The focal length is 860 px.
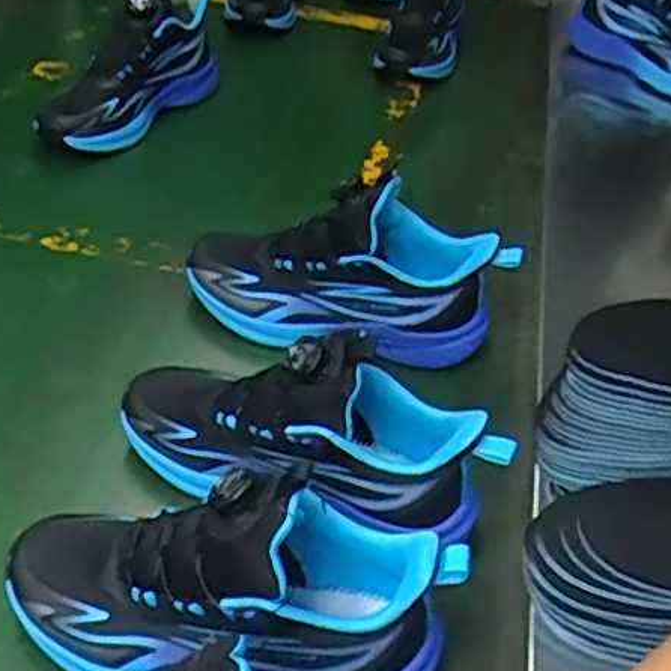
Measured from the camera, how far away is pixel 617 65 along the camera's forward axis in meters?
1.027

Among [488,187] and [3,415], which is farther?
[488,187]

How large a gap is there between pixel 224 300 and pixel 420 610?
0.329 meters

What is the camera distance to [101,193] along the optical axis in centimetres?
84.2

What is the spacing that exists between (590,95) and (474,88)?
0.230 meters

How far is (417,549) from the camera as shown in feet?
1.536

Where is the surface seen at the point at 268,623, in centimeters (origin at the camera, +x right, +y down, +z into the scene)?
(-3.4, 14.6, 44.1)

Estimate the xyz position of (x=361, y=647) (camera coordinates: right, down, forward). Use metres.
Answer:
(0.014, 0.164, 0.457)

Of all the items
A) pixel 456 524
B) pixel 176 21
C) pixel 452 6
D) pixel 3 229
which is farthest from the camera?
pixel 452 6

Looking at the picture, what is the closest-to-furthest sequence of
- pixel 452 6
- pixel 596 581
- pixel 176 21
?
pixel 596 581 → pixel 176 21 → pixel 452 6

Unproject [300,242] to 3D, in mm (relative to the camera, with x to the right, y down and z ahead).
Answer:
(-28, -73, 677)

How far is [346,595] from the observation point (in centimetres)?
53.3

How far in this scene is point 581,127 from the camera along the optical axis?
111.8cm

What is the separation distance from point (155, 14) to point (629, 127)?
23.46 inches

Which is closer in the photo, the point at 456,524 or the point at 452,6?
the point at 456,524

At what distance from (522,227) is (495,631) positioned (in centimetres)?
40.6

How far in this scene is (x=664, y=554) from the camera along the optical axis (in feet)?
1.535

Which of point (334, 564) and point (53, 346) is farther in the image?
point (53, 346)

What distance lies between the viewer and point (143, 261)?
30.46 inches

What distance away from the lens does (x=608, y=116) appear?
3.536 ft

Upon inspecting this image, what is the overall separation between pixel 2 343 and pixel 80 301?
7.6 cm

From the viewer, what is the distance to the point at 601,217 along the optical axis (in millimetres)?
1278

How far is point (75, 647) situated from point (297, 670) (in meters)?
0.126
